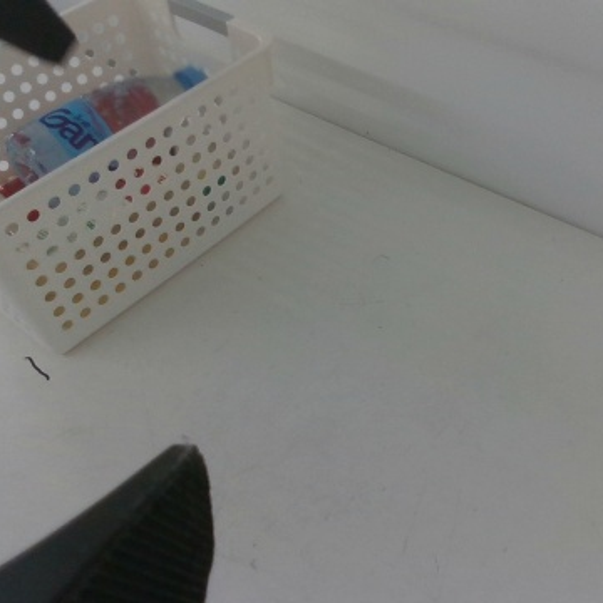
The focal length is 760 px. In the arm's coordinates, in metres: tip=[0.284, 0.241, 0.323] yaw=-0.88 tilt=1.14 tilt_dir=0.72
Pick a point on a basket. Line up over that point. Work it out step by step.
Basket: at (62, 252)
Going straight down, the gripper lands: below the picture
Gap right in the picture ~ -0.242 m
Gap up in the picture ~ 0.310 m
Picture right, in the arm's axes = (cos(yaw), sin(yaw)) = (cos(-0.88), sin(-0.88)) = (0.637, -0.771)
Picture up, in the arm's axes = (-sin(yaw), cos(yaw)) = (0.771, 0.637)
Move = gap right * picture right + gap up * picture up = -0.242 * (0.637, -0.771) + 0.310 * (0.771, 0.637) = (0.085, 0.384) m
New position = tip + move = (0.284, 0.241) + (0.085, 0.384) = (0.369, 0.625) m
Distance to move = sqrt(0.085**2 + 0.384**2) = 0.393 m
Already lined up (within 0.02 m)? 0.393 >= 0.02, so no
